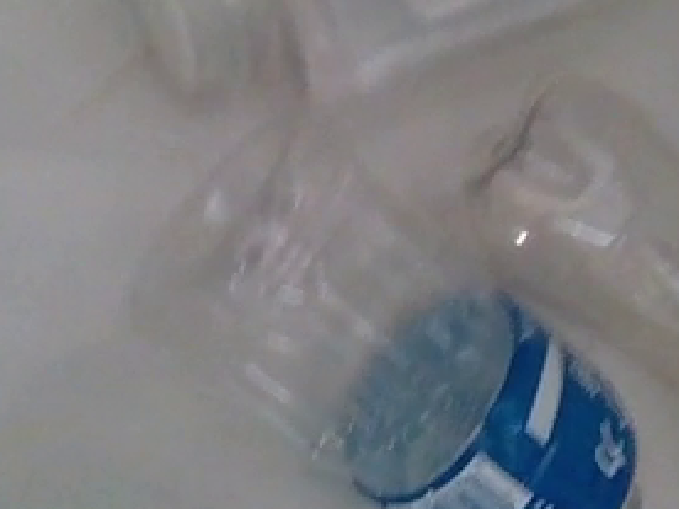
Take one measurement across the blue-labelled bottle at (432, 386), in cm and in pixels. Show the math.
Physical span ≈ 5.7 cm
Edges: (354, 485), (504, 297)
Apparent span = √((504 − 354)² + (485 − 297)²) = 241 px
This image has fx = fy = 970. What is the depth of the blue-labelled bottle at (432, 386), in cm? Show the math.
Depth = focal length × physical span ÷ apparent span = 970 × 5.7 ÷ 241 = 22.9 cm
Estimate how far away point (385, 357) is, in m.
0.220
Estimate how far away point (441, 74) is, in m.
0.297
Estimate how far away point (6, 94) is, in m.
0.262
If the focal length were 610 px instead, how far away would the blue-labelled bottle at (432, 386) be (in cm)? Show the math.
Depth = focal length × physical span ÷ apparent span = 610 × 5.7 ÷ 241 = 14.4 cm
